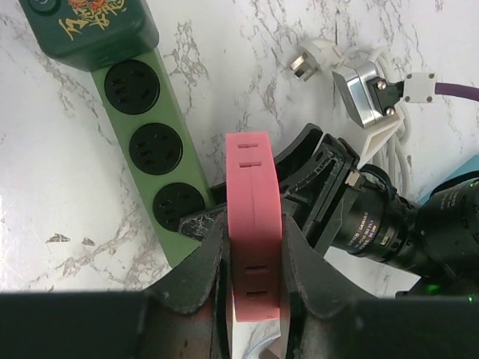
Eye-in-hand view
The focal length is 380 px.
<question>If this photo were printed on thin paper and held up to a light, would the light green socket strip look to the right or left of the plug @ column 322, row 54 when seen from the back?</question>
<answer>Right.</answer>
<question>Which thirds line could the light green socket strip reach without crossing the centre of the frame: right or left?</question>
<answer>Left.</answer>
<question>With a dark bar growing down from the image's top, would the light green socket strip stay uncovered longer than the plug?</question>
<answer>Yes.</answer>
